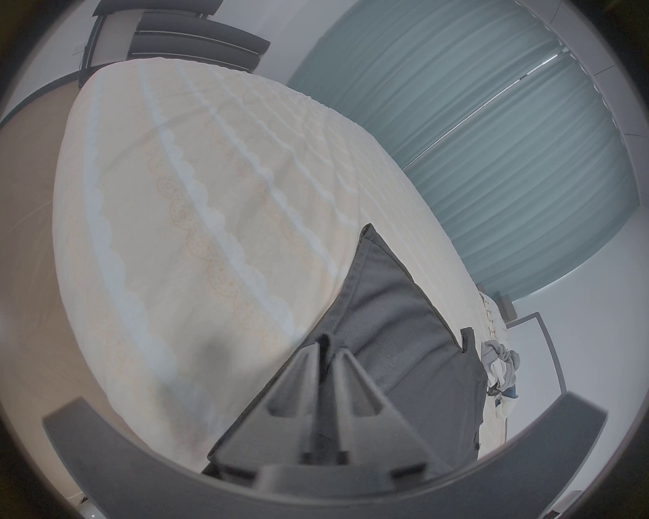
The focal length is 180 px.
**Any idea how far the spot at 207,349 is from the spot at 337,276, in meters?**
It's about 0.127 meters.

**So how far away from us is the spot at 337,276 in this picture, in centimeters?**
Approximately 17.5 centimeters.

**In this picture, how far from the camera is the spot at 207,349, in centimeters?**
Maybe 8.1 centimeters.

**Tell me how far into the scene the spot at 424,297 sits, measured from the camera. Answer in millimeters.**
Close to 257 millimeters.

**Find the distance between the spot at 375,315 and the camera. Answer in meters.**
Its depth is about 0.162 meters.

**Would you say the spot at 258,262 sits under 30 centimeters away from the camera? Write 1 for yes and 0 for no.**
1

